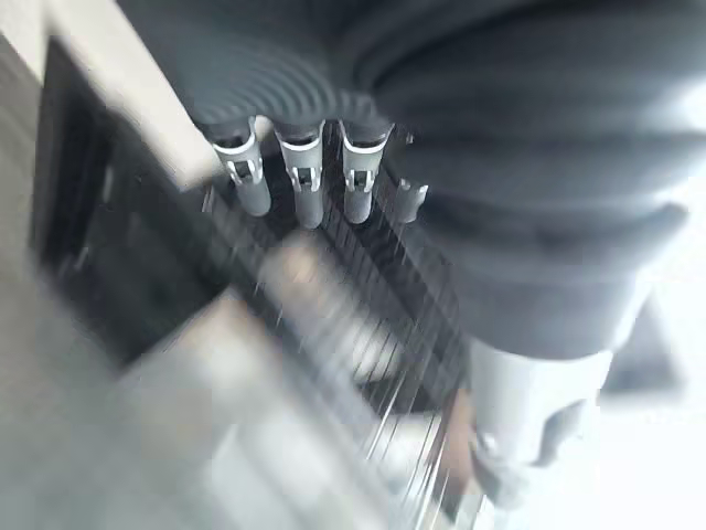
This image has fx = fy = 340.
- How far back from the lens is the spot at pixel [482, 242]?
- approx. 0.082m
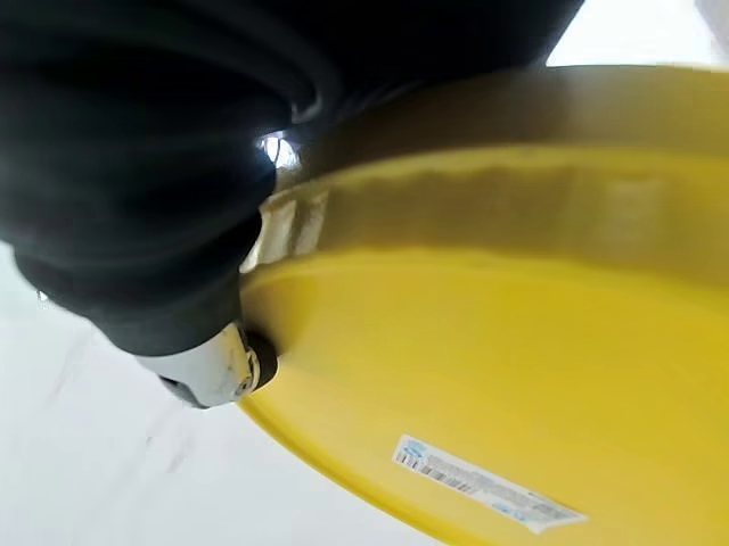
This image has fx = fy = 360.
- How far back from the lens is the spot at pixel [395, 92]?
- approx. 0.074m
